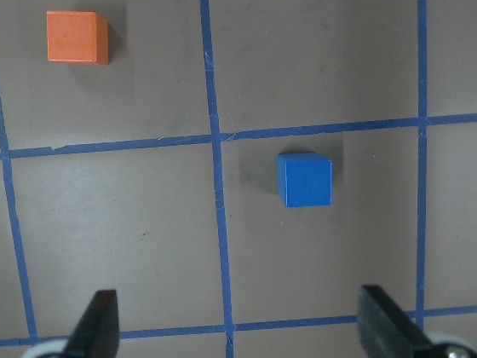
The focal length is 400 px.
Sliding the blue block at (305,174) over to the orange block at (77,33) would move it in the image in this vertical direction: up.
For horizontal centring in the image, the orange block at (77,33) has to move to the right.
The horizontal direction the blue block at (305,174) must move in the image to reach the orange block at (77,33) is left.
